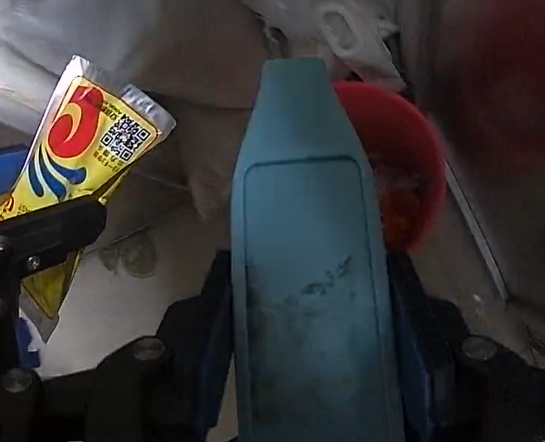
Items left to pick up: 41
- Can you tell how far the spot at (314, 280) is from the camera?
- 9.5 cm
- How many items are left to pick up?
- 41 items.
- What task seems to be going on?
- The gripper seems to be holding or moving a long, flat teal object.
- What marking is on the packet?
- It has a square QR code printed on it.
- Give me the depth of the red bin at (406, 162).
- 55.3 cm
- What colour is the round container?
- Red.
